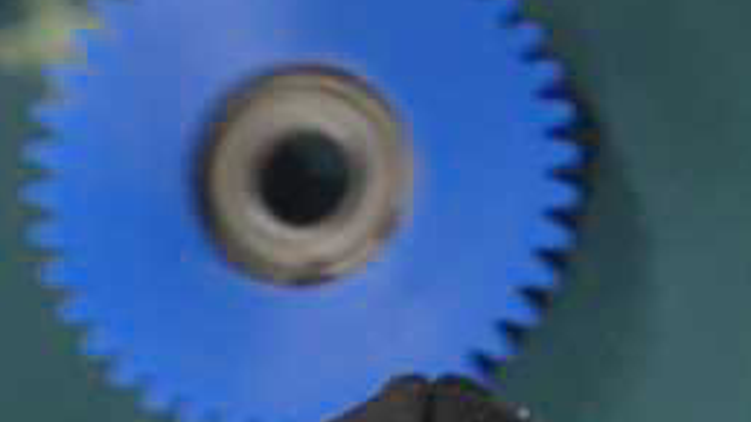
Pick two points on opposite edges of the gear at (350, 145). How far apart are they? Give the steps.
Actual size ≈ 8.6 cm
Opposite edges: (35, 248), (567, 76)
Size in pixels = √((567 − 35)² + (248 − 76)²) = 559 px
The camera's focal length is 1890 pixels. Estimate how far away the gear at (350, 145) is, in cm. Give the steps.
Depth = focal length × actual size / size in pixels = 1890 × 8.6 / 559 = 29.1 cm
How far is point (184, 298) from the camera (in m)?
0.288
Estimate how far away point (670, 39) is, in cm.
29.9
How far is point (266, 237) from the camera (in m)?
0.292
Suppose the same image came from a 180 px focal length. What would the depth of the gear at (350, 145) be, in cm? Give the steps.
Depth = focal length × actual size / size in pixels = 180 × 8.6 / 559 = 2.8 cm
